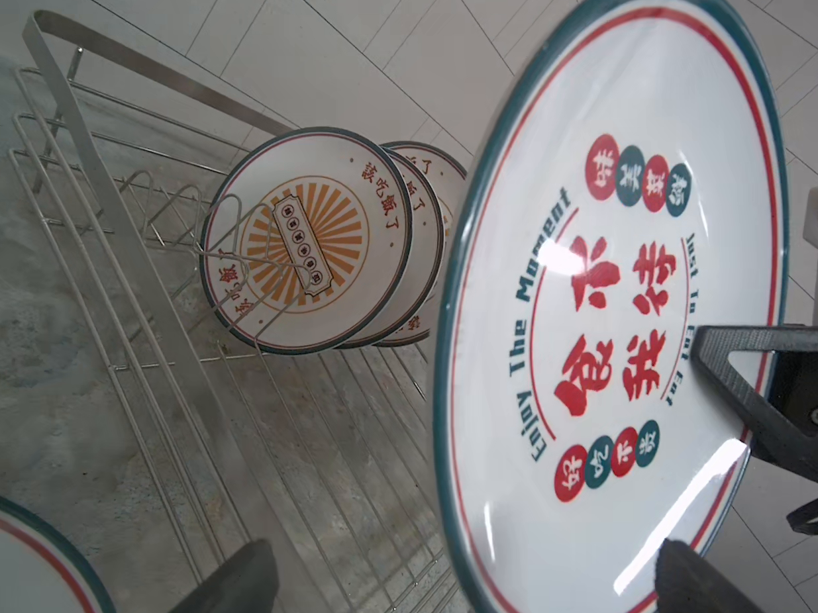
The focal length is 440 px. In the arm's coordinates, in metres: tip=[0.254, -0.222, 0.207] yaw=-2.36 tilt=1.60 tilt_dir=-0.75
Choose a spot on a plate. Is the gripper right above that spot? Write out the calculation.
Plate: pixel (315, 199)
Spot straight below the gripper: (456, 570)
Error right in the picture ≈ -0.098 m
Error up in the picture ≈ 0.313 m
Picture right, in the arm's axes = (cos(yaw), sin(yaw)) = (cos(-2.36), sin(-2.36)) = (-0.710, -0.704)
Picture up, in the arm's axes = (-sin(yaw), cos(yaw)) = (0.704, -0.710)
Move = error right · picture right + error up · picture up = -0.098 · (-0.710, -0.704) + 0.313 · (0.704, -0.710) = (0.290, -0.153) m
Target = tip + move = (0.254, -0.222) + (0.290, -0.153) = (0.544, -0.375) m
Distance to move = √(0.290² + (-0.153)²) = 0.328 m
Lined up (within 0.02 m)? 0.328 ≥ 0.02, so no
